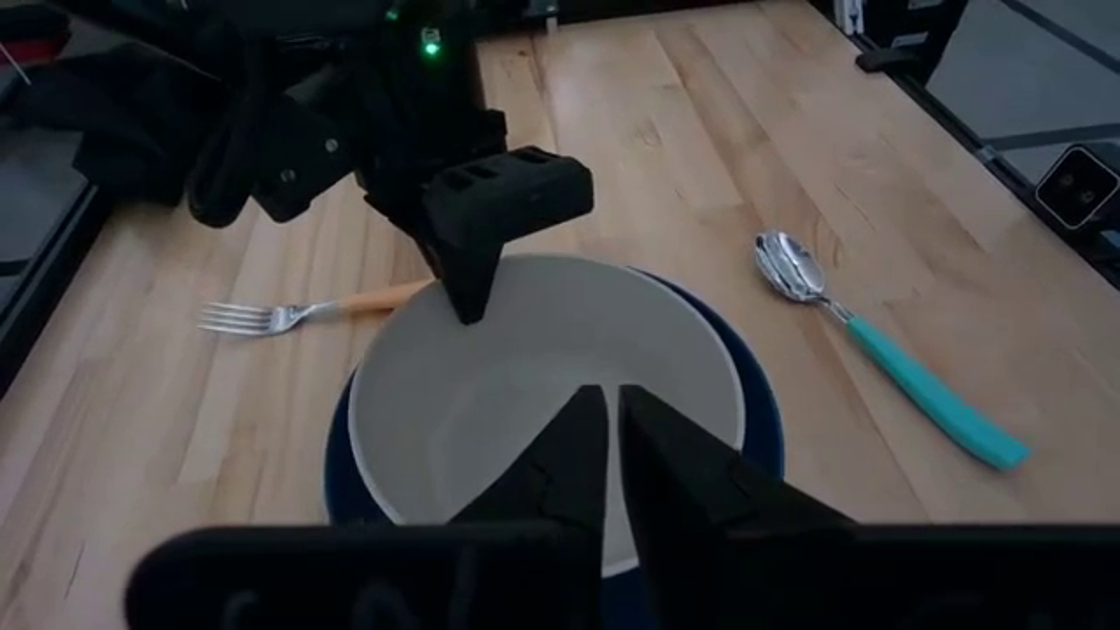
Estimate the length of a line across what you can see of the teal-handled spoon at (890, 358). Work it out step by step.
Actual size ≈ 18.6 cm
Edges: (757, 239), (1011, 466)
Size in pixels = √((1011 − 757)² + (466 − 239)²) = 341 px
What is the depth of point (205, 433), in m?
0.307
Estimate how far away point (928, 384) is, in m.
0.303
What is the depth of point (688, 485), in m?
0.068
